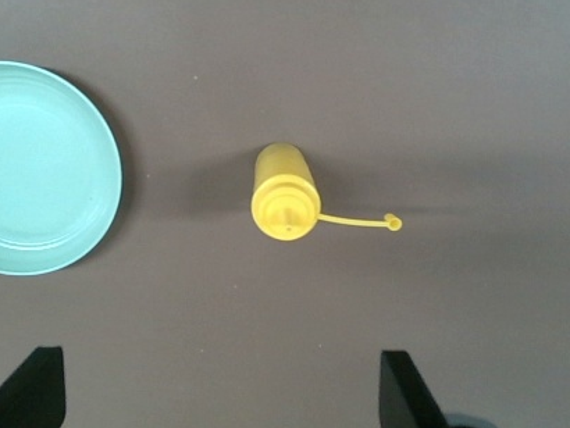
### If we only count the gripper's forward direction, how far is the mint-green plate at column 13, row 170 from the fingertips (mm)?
Still 343 mm.

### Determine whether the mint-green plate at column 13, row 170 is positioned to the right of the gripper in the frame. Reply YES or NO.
NO

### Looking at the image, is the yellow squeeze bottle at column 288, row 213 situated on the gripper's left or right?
It's right for the yellow squeeze bottle at column 288, row 213.

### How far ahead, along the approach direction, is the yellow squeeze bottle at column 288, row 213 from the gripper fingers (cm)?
Approx. 19.4 cm.

